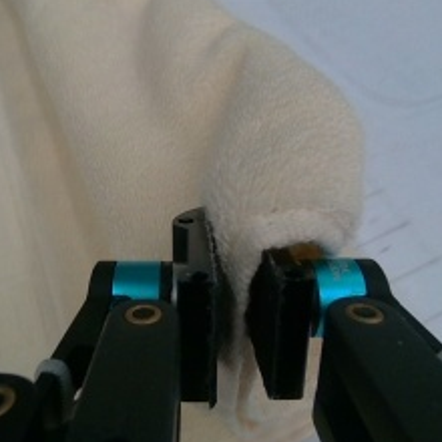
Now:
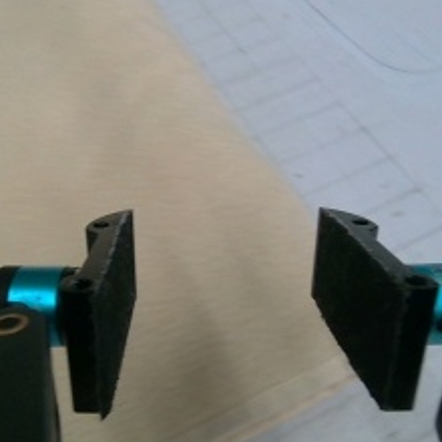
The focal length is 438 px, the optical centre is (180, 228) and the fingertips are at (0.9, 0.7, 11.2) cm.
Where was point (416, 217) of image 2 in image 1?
[404, 252]
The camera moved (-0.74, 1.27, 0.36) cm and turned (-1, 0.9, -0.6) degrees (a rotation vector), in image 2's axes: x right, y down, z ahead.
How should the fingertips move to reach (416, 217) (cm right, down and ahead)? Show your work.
Match in image 1: (404, 252)
Lens distortion: small
Without the rotation = (404, 252) rotated by (1, -0.9, 0.6) degrees = (395, 246)
Disparity in y = 246 - 217 = 29 px
Pixels from centre = 246 - 228 = 18 px
Depth = (focal length · move down - pixels from centre · move ahead) / disparity = (438 · 1.27 - 18 · 0.36) / 29 = (556.26 - 6.48) / 29 = 549.78 / 29 = 19.0 cm
Right of the camera = (x - centre x) · depth / focal length = (416 - 180) · 19.0 / 438 = 10.2 cm
Down from the camera = (y - centre y) · depth / focal length = (217 - 228) · 19.0 / 438 = -0.5 cm
From the fingertips = (right, down, depth) - fingertips = (10.2, -0.5, 19.0) - (0.9, 0.7, 11.2) = (9.3, -1.2, 7.8) cm
Between the fingers? no
